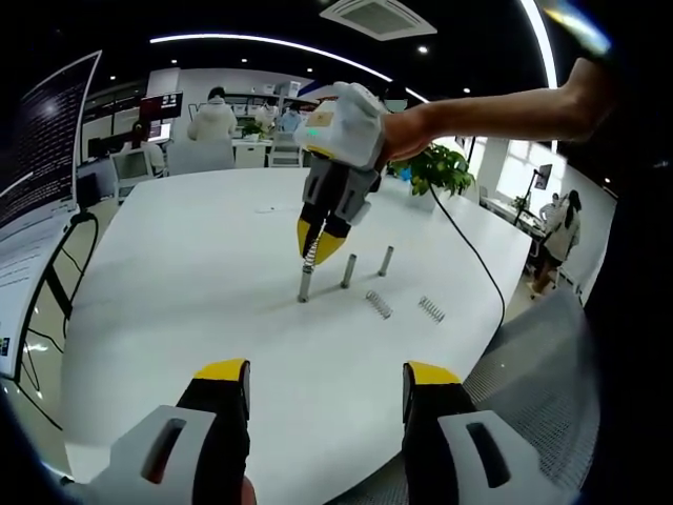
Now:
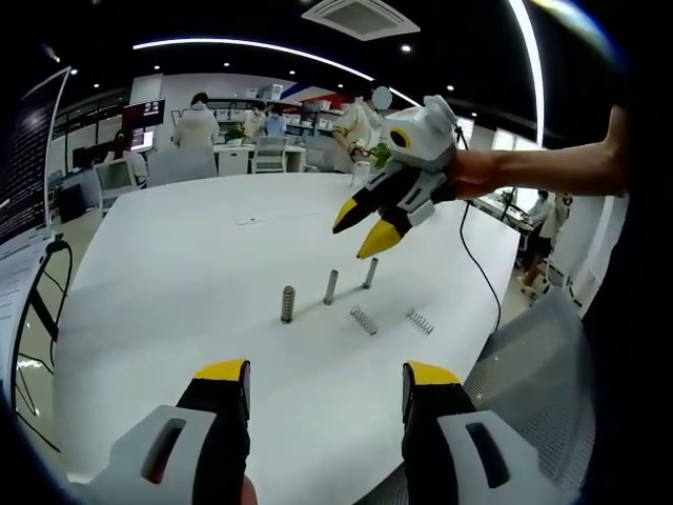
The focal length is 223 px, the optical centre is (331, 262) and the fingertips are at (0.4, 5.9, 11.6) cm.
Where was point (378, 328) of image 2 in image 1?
[392, 312]
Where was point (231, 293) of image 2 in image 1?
[248, 274]
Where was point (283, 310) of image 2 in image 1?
[300, 289]
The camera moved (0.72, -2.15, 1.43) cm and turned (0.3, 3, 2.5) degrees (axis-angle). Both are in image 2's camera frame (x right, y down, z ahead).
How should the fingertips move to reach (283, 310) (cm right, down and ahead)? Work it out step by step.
Match in image 1: (300, 289)
Lens distortion: small
Without the rotation = (300, 289) rotated by (-0.3, -3, -2.5) degrees = (289, 292)
Shift in y = 292 - 310 = -18 px
Pixels from centre = 292 - 262 = 30 px
Depth = (focal length * move down - pixels from centre * move ahead) / shift = (223 * (-2.15) - 30 * 1.43) / (-18) = (-479.45 - 42.9) / (-18) = -522.35 / (-18) = 29.0 cm
Right of the camera ≈ -6.4 cm
Down from the camera ≈ 6.5 cm
Offset = (right, down, depth) - fingertips = (-6.4, 6.5, 29.0) - (0.4, 5.9, 11.6) = (-6.8, 0.6, 17.4) cm
If I closed now, would that point be between the fingertips? no
